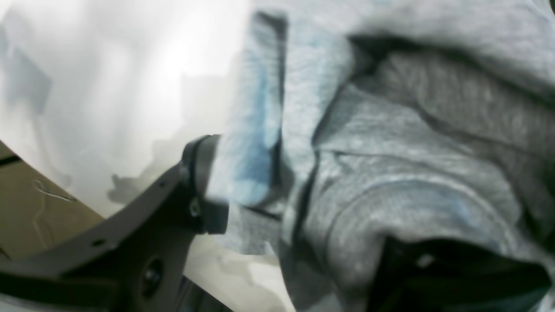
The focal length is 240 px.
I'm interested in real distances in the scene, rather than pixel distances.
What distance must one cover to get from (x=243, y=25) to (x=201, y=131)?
2.75 inches

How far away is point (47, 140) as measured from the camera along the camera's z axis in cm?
18.0

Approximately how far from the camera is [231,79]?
144 millimetres

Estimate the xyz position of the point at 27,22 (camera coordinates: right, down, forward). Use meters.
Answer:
(-0.158, -0.085, 0.146)

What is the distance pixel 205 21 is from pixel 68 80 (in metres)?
0.106

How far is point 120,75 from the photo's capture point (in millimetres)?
153

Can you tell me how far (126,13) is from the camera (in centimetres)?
13.8

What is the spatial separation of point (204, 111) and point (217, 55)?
0.116 feet

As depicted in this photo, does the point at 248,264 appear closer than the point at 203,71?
No

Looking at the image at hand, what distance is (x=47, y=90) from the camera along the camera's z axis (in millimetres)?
164

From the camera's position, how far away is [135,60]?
0.487 ft

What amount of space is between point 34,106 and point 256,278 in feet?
0.711

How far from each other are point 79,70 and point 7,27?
5.2 centimetres

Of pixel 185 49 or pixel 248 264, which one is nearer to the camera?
pixel 185 49

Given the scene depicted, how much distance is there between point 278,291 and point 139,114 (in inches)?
7.23

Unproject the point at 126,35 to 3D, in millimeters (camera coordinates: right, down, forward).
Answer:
(-91, -73, 143)

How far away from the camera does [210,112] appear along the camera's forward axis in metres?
0.154

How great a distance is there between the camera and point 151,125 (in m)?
0.163

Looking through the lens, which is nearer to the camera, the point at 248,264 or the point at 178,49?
the point at 178,49

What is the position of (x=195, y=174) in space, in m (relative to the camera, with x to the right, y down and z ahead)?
(-0.029, 0.007, 0.084)

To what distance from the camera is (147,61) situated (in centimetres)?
14.8
